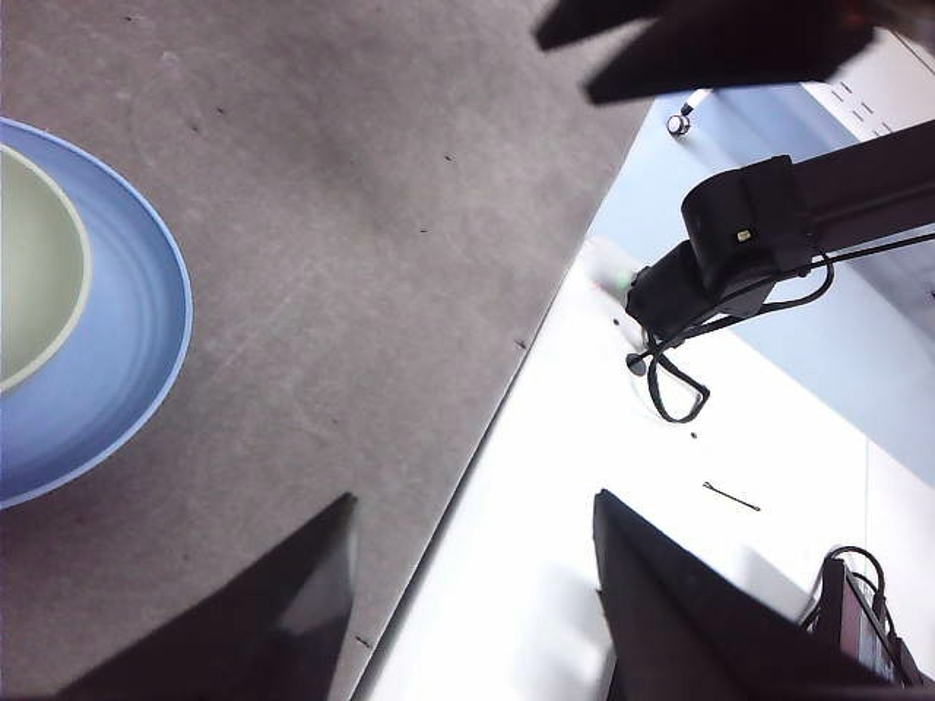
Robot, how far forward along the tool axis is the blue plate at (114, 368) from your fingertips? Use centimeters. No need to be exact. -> about 19cm
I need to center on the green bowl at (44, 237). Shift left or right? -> left
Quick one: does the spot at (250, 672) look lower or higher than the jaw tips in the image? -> lower
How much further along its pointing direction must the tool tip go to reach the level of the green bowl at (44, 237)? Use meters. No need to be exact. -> about 0.19m
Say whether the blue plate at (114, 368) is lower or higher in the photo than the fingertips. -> higher
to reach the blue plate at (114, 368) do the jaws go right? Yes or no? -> no
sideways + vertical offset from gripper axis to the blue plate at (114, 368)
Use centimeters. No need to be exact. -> 17cm left, 5cm down
